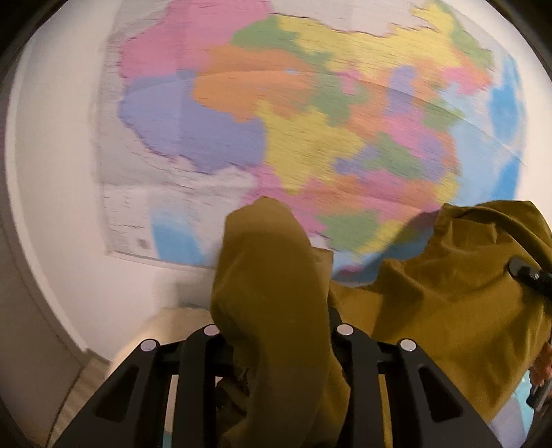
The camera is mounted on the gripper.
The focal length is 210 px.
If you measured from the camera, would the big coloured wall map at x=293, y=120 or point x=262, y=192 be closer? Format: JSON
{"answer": "big coloured wall map at x=293, y=120"}

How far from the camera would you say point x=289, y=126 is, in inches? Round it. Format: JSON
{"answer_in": 9}

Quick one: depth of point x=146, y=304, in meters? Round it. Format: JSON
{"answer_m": 0.42}

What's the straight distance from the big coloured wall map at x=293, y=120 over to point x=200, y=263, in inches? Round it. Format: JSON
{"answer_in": 11}

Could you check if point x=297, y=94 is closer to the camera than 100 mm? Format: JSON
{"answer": false}

